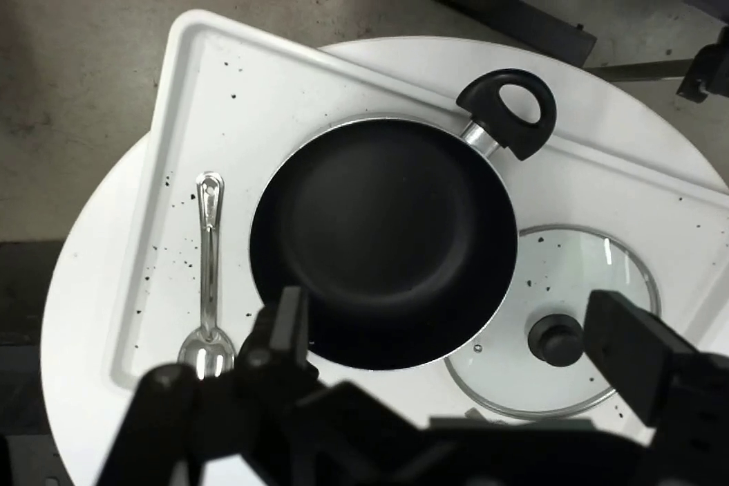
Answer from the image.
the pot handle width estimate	8 cm
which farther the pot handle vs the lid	The lid
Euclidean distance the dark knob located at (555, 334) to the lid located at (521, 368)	7 cm
